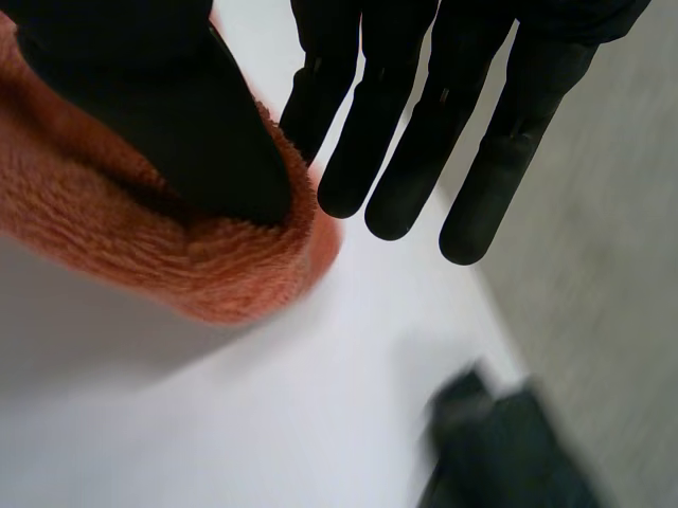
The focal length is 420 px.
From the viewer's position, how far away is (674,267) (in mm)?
526

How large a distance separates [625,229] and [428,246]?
11.17 inches

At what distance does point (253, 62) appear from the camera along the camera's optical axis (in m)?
0.320

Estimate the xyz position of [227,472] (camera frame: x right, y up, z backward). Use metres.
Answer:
(-0.044, -0.091, -0.170)

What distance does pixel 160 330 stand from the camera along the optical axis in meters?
0.172

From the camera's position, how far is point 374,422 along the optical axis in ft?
0.863

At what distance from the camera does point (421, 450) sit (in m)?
0.294

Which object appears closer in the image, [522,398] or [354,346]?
[354,346]

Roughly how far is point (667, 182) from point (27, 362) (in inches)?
25.71

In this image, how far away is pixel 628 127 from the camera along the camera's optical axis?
0.527 metres

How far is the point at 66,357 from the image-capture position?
0.460 feet

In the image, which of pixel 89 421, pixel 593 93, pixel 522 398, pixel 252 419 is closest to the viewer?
pixel 89 421

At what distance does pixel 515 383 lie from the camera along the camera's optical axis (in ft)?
1.804

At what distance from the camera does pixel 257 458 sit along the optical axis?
0.606 ft

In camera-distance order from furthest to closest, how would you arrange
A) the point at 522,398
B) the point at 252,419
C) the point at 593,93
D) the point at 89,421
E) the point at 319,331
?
the point at 593,93, the point at 522,398, the point at 319,331, the point at 252,419, the point at 89,421

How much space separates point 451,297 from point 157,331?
0.368 meters

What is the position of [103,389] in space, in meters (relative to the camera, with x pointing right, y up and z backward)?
(-0.082, -0.049, -0.146)

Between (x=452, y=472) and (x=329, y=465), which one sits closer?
(x=329, y=465)

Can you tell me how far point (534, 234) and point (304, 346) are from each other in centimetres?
47.9

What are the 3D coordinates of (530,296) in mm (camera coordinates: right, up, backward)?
(288, -68, -615)

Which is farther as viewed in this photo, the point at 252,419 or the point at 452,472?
the point at 452,472

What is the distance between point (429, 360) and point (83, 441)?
0.924ft

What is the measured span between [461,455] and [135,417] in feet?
0.701
